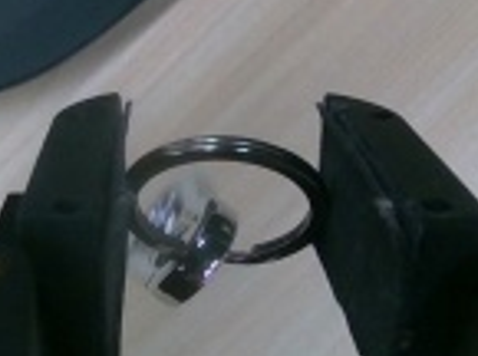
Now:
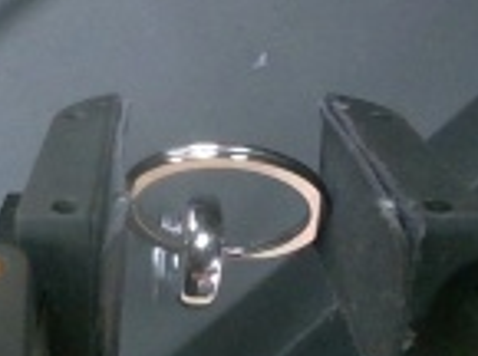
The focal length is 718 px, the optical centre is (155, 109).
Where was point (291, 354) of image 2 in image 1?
out of view
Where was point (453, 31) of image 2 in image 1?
out of view
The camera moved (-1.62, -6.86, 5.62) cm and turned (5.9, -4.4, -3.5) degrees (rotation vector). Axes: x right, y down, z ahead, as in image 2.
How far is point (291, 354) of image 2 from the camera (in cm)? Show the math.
In image 1: out of view, so can't triangulate
Estimated depth ≈ 16.5 cm
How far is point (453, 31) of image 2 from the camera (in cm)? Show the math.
In image 1: out of view, so can't triangulate
Estimated depth ≈ 17.7 cm
